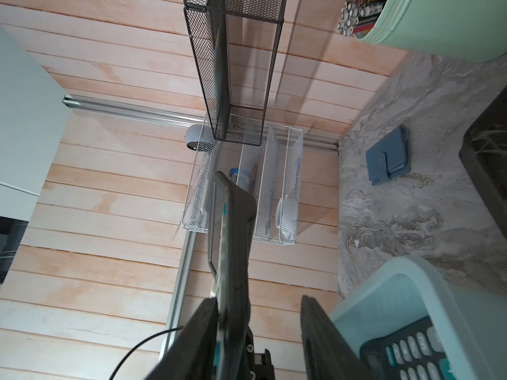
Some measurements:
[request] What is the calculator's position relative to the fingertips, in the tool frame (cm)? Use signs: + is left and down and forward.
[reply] (-13.9, 13.7, 5.3)
